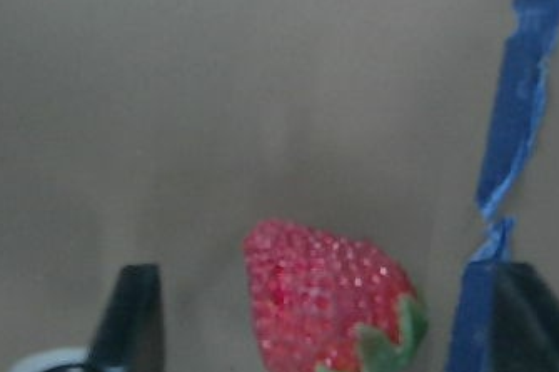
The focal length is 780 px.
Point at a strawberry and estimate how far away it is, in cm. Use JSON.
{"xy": [341, 321], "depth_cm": 13.3}
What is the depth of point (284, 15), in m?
0.143
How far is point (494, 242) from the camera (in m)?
0.159
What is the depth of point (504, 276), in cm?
15.2
